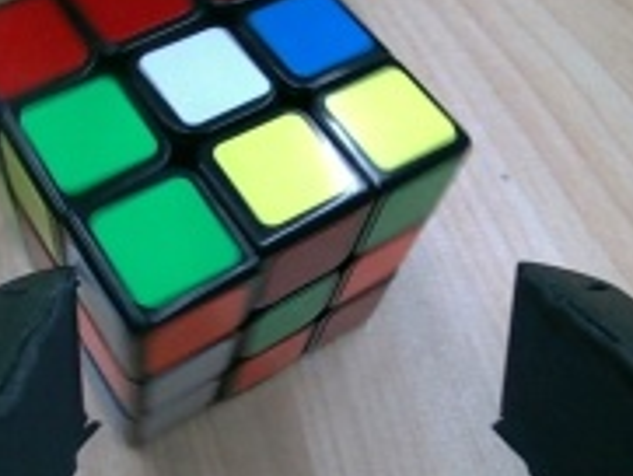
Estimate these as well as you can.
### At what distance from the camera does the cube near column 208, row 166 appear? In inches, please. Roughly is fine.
roughly 4 inches

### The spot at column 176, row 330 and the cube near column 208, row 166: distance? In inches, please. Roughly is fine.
roughly 1 inch

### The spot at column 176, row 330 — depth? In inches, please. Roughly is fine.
roughly 4 inches

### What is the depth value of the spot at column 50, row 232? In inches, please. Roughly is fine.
roughly 4 inches

